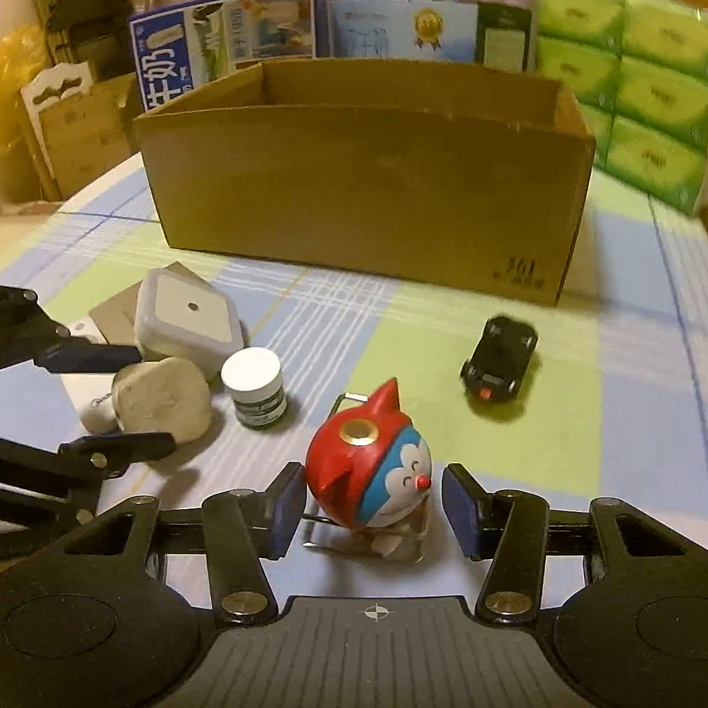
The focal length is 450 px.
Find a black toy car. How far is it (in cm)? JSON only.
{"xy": [491, 374], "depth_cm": 23.5}
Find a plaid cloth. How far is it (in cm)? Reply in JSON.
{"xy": [652, 401], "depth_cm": 24.1}
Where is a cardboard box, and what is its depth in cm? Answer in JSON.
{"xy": [445, 173], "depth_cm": 25.4}
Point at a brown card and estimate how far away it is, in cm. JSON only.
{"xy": [114, 315], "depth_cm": 29.3}
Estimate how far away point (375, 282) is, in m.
0.327
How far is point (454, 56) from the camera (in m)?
0.432
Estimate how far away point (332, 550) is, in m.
0.187
